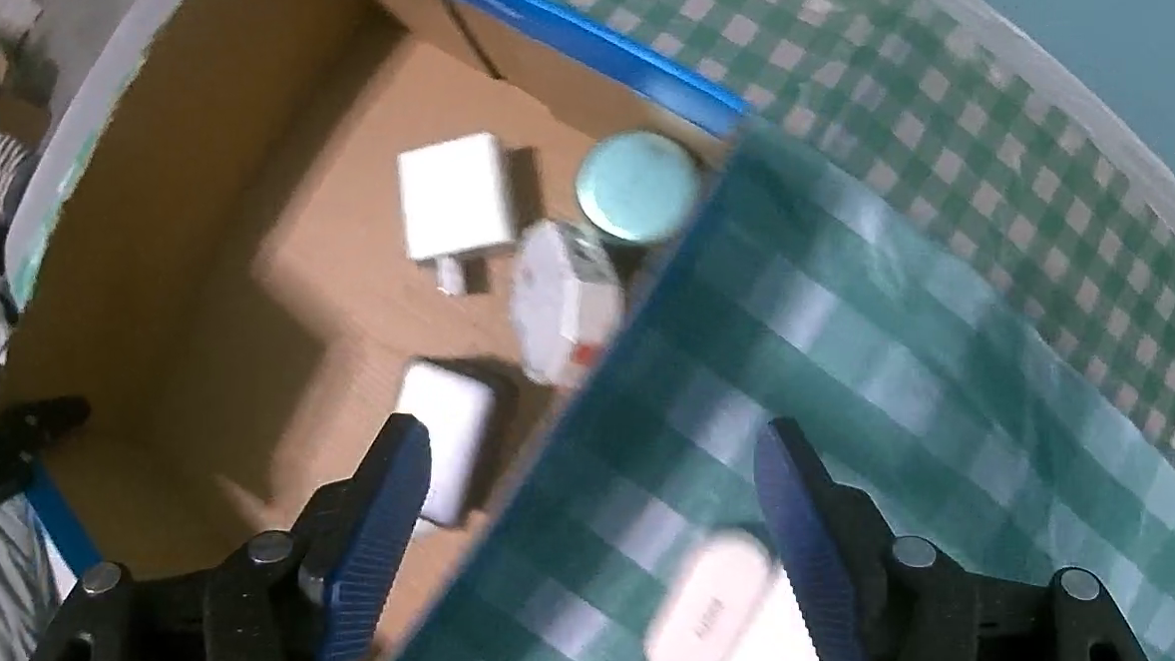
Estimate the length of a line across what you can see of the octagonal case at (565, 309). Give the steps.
True size ≈ 6.1 cm
Edge pixels: (556, 387), (575, 225)
Size in pixels = √((575 - 556)² + (387 - 225)²) = 163 px
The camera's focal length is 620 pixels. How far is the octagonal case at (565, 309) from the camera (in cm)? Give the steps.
Distance from the camera = focal length × true size / size in pixels = 620 × 6.1 / 163 = 23.2 cm
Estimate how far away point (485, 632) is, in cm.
25.5
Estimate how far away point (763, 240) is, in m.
0.27
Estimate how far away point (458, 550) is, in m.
0.26
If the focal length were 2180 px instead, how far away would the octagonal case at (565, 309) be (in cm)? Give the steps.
Distance from the camera = focal length × true size / size in pixels = 2180 × 6.1 / 163 = 81.6 cm
